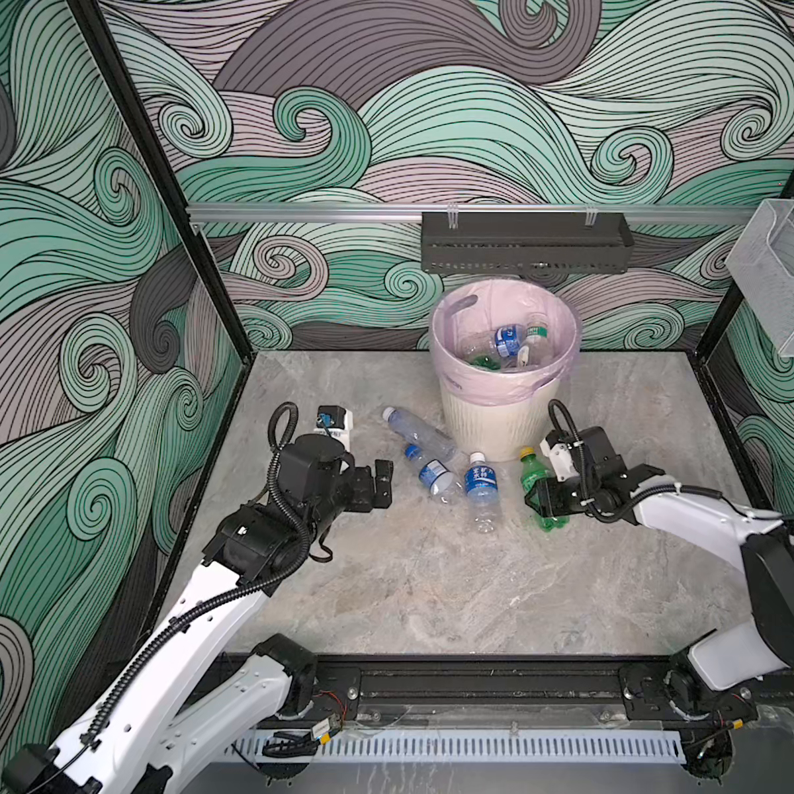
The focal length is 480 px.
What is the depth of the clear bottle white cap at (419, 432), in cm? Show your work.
Opposite edges: (381, 413), (457, 451)
Real span: about 19.2 cm
Span in the image = sqrt((457 - 381)^2 + (451 - 413)^2) = 85 px
Distance = focal length * real span / span in the image = 480 * 19.2 / 85 = 108.4 cm
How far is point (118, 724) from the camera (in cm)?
39.2
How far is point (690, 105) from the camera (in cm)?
83.9
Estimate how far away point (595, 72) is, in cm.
79.8
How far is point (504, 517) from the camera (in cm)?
95.0
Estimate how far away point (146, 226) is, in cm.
88.4
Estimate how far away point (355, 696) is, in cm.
74.2
